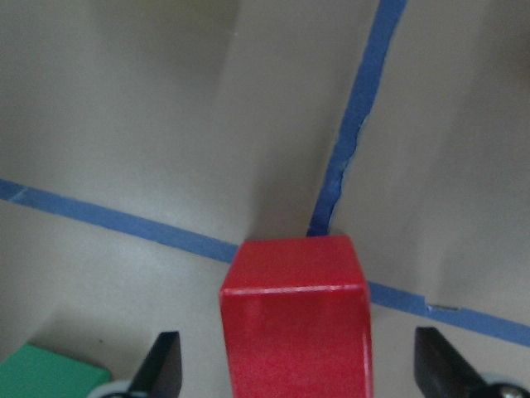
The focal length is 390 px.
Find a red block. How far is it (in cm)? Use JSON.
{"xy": [294, 324], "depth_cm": 12.6}
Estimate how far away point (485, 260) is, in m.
0.165
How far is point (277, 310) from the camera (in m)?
0.126
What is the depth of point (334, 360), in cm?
12.7
